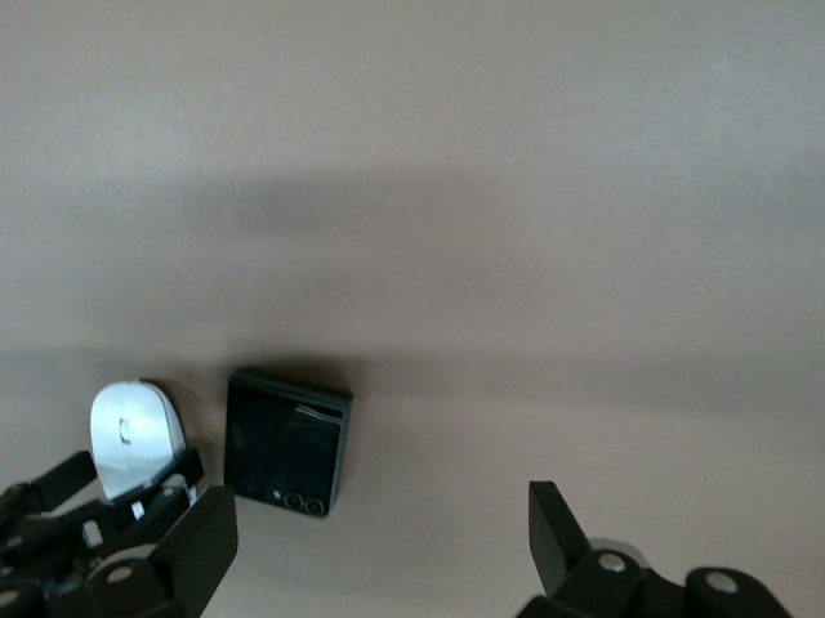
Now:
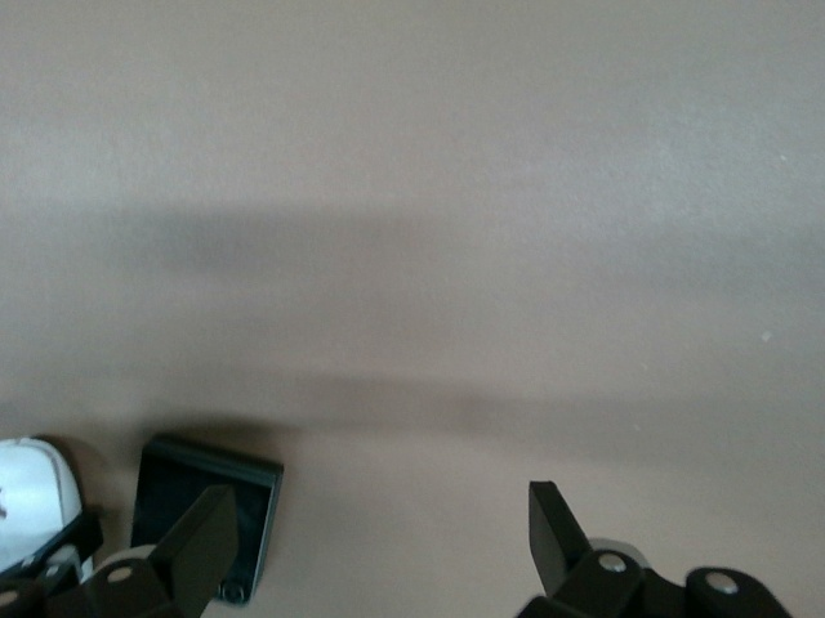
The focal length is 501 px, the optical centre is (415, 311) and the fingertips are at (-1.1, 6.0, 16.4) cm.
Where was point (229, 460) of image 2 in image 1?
[303, 389]
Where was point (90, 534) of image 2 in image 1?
[193, 466]
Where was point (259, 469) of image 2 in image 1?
[330, 396]
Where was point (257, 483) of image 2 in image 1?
[329, 408]
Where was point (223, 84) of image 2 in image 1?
[278, 34]
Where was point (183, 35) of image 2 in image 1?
out of view
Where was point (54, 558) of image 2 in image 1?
[166, 484]
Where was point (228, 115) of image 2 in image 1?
[284, 64]
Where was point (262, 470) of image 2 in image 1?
[333, 397]
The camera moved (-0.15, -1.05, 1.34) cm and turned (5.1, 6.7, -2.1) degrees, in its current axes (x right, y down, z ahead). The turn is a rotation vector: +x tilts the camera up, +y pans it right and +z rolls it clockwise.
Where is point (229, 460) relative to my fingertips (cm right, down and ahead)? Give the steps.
Match in image 1: (303, 389)
Lens distortion: small
With the camera's turn undone = (303, 389) rotated by (-5.1, -6.7, 2.1) degrees = (233, 434)
Parallax in y = 434 - 460 = -26 px
Pixels from centre = 434 - 311 = 123 px
Depth = (focal length · move down - pixels from centre · move ahead) / parallax = (501 · (-1.05) - 123 · 1.34) / (-26) = (-526.05 - 164.82) / (-26) = -690.87 / (-26) = 26.6 cm
Right of the camera ≈ -10.0 cm
Down from the camera ≈ 8.0 cm
Offset = (right, down, depth) - fingertips = (-10.0, 8.0, 26.6) - (-1.1, 6.0, 16.4) = (-8.9, 2.0, 10.2) cm
Between the fingers? no
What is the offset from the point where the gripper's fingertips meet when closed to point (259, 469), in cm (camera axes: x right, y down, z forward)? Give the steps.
Match in image 1: (330, 396)
Lens distortion: small
With the camera's turn undone = (330, 396) rotated by (-5.1, -6.7, 2.1) degrees = (262, 441)
Parallax in y = 441 - 469 = -28 px
Pixels from centre = 441 - 311 = 130 px
Depth = (focal length · move down - pixels from centre · move ahead) / parallax = (501 · (-1.05) - 130 · 1.34) / (-28) = (-526.05 - 174.2) / (-28) = -700.25 / (-28) = 25.0 cm
Right of the camera = (x - centre x) · depth / focal length = (259 - 415) · 25.0 / 501 = -7.8 cm
Down from the camera = (y - centre y) · depth / focal length = (469 - 311) · 25.0 / 501 = 7.9 cm
Offset = (right, down, depth) - fingertips = (-7.8, 7.9, 25.0) - (-1.1, 6.0, 16.4) = (-6.7, 1.9, 8.6) cm
Between the fingers? no
